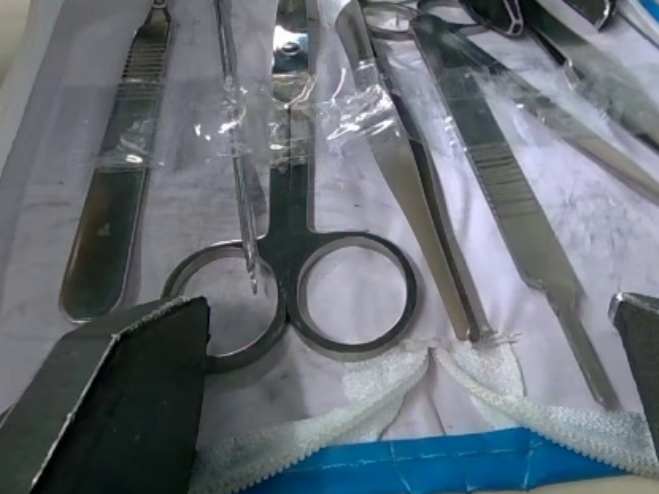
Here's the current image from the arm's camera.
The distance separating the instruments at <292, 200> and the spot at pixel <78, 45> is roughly 8 cm.
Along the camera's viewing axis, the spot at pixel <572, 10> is 17 cm out.
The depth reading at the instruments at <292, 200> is 12 cm.
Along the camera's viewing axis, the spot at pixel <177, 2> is 17 cm out.
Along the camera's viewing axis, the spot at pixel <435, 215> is 12 cm out.
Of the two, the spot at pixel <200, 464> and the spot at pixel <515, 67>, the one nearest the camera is the spot at pixel <200, 464>.
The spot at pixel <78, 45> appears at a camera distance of 16 cm.
